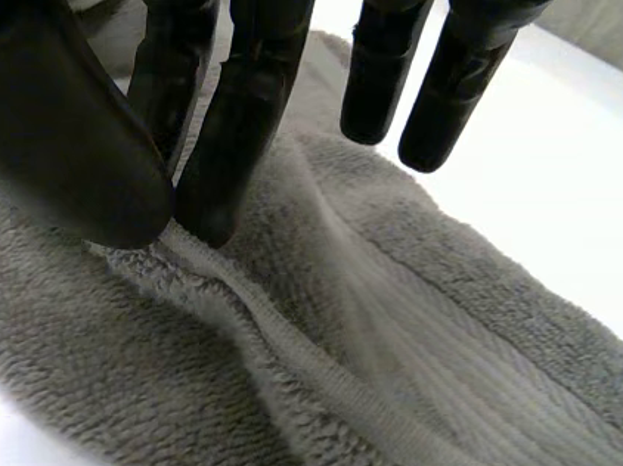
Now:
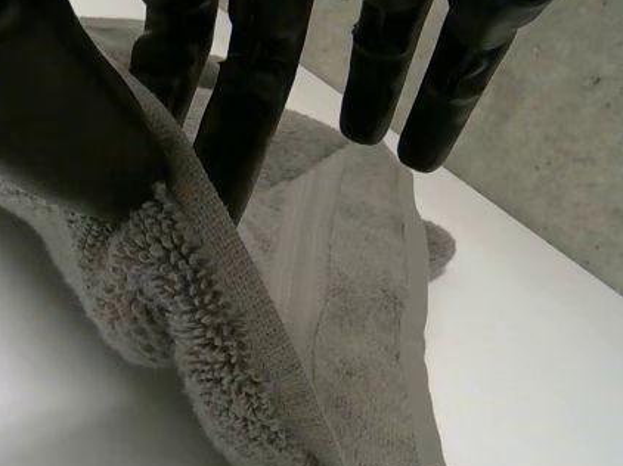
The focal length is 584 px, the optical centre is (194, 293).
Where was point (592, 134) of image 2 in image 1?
out of view
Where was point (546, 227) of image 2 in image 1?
out of view
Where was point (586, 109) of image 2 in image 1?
out of view
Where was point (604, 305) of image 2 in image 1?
out of view
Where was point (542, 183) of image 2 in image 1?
out of view
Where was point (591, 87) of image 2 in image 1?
out of view
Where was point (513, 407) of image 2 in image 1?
out of view
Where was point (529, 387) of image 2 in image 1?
out of view
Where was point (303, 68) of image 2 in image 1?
out of view
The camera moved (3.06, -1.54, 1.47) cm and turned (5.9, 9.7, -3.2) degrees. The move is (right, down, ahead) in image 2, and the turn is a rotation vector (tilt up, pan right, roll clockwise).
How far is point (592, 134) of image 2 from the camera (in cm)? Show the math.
In image 1: out of view, so can't triangulate
Depth ≈ 58.7 cm
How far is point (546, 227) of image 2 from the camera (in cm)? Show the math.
In image 1: out of view, so can't triangulate
Depth ≈ 63.0 cm
